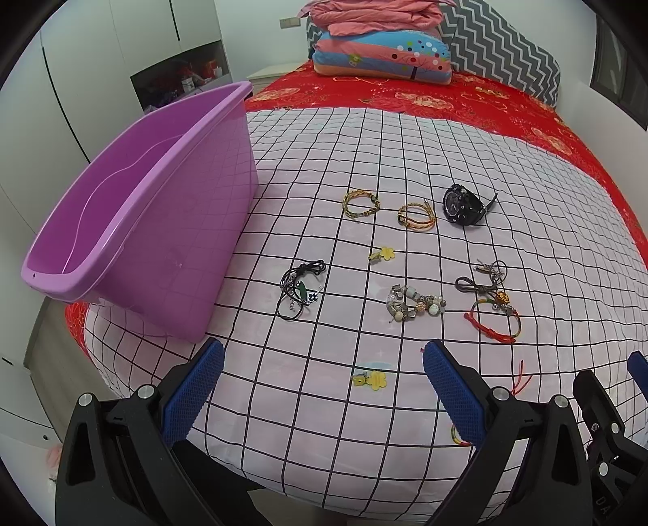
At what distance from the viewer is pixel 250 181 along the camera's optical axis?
0.369m

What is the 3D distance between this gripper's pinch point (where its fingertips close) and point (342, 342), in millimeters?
133

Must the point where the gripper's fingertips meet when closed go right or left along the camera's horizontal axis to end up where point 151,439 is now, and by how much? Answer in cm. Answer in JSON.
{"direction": "left", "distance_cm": 4.6}

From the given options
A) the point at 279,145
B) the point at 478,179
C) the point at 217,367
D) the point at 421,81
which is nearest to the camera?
the point at 217,367

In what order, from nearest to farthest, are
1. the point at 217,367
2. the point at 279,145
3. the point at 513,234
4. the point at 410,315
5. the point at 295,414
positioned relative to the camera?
1. the point at 217,367
2. the point at 295,414
3. the point at 410,315
4. the point at 513,234
5. the point at 279,145

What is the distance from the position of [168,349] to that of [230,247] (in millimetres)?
162

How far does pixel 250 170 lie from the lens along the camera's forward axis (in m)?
0.362

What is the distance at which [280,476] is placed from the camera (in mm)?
184

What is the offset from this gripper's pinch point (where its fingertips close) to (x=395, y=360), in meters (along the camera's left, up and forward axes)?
(-0.075, -0.060, 0.110)

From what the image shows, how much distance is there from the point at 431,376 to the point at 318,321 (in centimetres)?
17.8

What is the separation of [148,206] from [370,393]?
0.254m

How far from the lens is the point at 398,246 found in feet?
1.055

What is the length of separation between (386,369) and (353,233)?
0.602ft

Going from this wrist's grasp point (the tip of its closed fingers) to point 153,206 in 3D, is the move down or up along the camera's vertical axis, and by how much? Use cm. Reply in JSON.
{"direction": "up", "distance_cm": 8.3}

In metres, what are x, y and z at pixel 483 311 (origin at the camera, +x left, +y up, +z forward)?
(-0.194, -0.050, 0.255)

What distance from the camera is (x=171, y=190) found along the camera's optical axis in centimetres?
17.2

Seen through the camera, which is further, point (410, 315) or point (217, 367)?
point (410, 315)

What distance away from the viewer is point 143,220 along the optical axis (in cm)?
14.3

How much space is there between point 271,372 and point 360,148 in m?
0.438

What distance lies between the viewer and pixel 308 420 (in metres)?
0.212

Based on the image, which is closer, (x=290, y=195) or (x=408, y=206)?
(x=408, y=206)

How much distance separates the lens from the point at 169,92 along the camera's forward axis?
1311 mm

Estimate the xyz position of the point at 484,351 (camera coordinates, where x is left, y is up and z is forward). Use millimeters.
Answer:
(-181, -92, 228)

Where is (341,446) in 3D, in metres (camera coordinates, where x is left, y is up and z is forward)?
(-0.016, -0.172, 0.197)

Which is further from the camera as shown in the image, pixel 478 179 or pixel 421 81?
pixel 421 81

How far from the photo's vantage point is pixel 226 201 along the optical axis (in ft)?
0.949

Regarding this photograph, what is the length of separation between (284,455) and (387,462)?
103mm
